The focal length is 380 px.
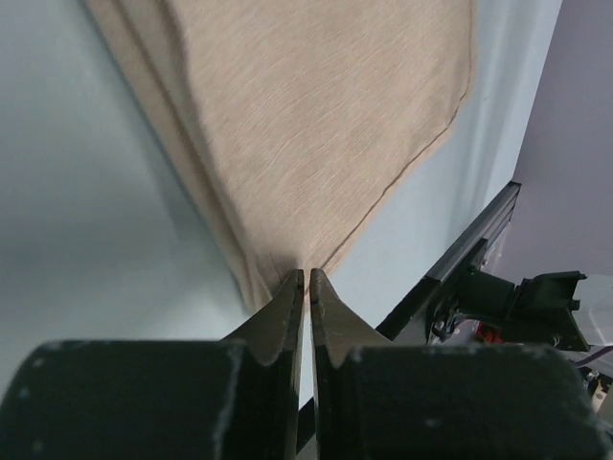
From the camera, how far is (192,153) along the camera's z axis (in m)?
0.112

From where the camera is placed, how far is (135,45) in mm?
90

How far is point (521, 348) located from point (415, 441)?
0.54 inches

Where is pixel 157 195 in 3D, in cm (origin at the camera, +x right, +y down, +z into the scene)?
(-4.7, -1.2, 11.5)

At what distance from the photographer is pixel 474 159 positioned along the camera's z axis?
0.400 m

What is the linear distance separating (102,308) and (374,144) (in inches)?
6.11

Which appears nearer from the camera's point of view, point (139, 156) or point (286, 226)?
point (139, 156)

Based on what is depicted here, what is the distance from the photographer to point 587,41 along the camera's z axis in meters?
0.556

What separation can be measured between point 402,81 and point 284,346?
18.8 cm

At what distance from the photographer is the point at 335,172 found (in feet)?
0.605

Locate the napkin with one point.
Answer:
(317,125)

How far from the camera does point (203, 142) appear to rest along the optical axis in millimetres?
109

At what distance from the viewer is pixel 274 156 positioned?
142 mm

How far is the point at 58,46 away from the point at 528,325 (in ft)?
1.611

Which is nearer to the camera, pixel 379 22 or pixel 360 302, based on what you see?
pixel 379 22

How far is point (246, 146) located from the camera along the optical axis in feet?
0.417

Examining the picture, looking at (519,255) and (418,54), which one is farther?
(519,255)

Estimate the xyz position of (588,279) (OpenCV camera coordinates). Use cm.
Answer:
(31.5, 5.2, 41.8)
